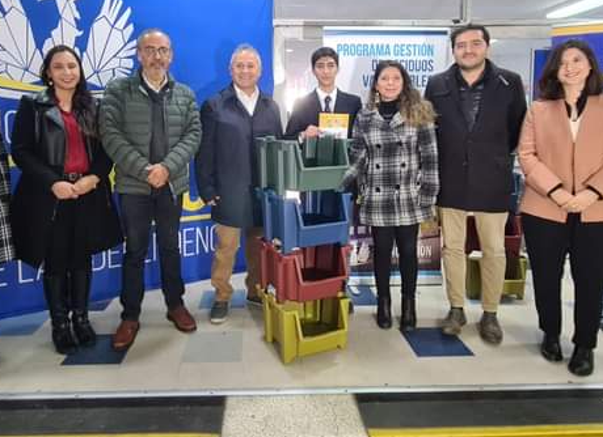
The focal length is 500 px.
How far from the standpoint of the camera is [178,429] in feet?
6.16

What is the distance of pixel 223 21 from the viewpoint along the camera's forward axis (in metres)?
3.35

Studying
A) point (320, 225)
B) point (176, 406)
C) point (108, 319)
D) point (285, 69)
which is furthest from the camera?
point (285, 69)

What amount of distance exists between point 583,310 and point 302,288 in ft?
4.10

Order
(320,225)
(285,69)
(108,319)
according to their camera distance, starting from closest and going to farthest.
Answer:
(320,225)
(108,319)
(285,69)

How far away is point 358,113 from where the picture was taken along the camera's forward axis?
2785 mm

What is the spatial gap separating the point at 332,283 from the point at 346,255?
0.18m

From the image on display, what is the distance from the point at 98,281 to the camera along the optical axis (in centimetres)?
318

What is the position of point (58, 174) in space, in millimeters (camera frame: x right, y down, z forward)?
(-1132, -202, 2185)

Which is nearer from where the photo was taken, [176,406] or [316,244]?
[176,406]

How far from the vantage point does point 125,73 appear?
305 cm

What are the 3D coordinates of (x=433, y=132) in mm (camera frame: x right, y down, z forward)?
(668, -448, 2633)

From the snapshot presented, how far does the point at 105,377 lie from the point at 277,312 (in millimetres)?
849

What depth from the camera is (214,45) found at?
11.0 ft

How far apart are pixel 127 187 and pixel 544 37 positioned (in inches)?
139

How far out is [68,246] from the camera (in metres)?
2.29

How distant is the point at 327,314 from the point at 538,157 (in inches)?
49.4

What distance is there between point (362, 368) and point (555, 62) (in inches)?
64.2

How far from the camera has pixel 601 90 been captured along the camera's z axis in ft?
7.51

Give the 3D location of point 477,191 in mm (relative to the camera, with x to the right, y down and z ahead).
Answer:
(864, -141, 2591)

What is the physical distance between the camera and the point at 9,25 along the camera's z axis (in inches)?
101

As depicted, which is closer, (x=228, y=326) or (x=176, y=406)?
(x=176, y=406)

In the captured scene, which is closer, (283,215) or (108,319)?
(283,215)
